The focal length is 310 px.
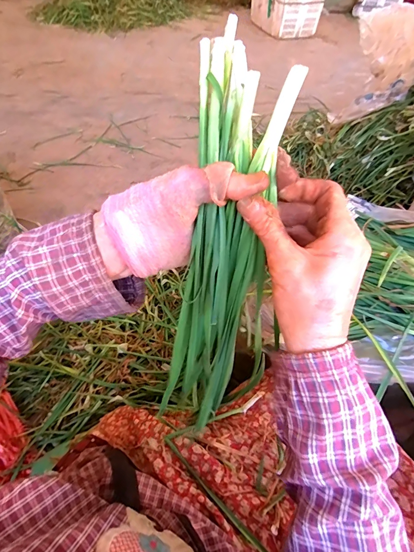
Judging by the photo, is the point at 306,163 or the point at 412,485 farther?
the point at 306,163

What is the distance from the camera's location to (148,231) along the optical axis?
0.761 feet

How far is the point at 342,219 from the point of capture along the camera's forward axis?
0.208 m

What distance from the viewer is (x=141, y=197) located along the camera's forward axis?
0.224 m

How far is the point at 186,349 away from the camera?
11.66 inches

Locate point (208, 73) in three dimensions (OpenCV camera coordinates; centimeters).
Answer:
(0.1, -13.7, 21.0)

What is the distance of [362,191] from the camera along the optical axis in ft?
4.158

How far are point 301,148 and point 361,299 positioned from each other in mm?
1152

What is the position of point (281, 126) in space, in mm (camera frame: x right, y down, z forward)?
(49, -97, 202)

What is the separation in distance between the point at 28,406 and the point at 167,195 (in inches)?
31.50

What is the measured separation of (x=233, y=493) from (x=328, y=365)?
31.3 centimetres

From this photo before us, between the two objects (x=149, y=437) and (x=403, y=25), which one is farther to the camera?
(x=403, y=25)

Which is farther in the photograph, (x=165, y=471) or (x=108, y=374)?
(x=108, y=374)

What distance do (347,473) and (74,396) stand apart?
69.3 centimetres

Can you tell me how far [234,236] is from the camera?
247 millimetres

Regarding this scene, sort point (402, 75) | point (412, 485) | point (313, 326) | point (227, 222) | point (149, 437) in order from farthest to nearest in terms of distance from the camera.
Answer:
point (402, 75), point (149, 437), point (412, 485), point (227, 222), point (313, 326)

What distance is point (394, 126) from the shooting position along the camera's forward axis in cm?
122.8

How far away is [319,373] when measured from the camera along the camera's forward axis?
0.196m

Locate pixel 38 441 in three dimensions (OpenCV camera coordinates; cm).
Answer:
(-38.1, 37.4, 69.8)

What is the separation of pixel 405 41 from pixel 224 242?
162.1 centimetres

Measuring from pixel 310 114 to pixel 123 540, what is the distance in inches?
86.27

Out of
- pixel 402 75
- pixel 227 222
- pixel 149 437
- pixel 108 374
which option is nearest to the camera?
pixel 227 222

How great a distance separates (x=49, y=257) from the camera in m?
0.244
